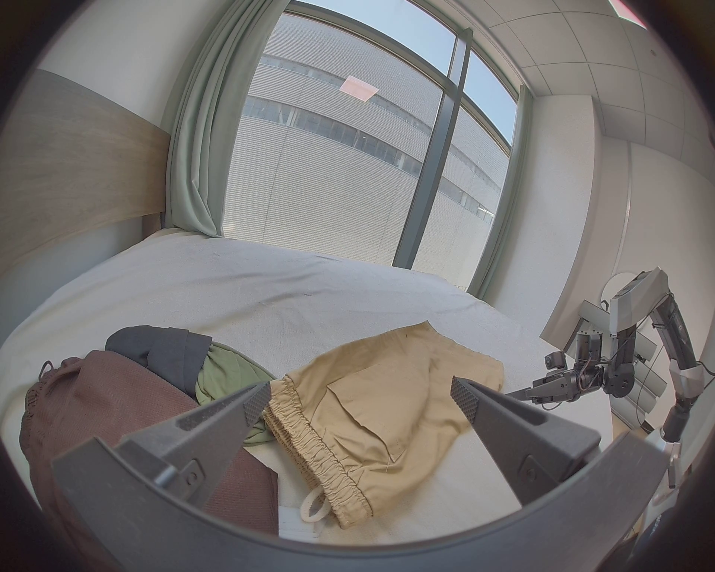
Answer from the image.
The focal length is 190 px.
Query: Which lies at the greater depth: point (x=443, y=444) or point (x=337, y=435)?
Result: Point (x=443, y=444) is the more distant one.
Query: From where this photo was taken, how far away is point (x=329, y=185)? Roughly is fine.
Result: Point (x=329, y=185) sits about 110 cm away.
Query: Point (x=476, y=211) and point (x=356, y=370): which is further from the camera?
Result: The more distant is point (x=476, y=211).
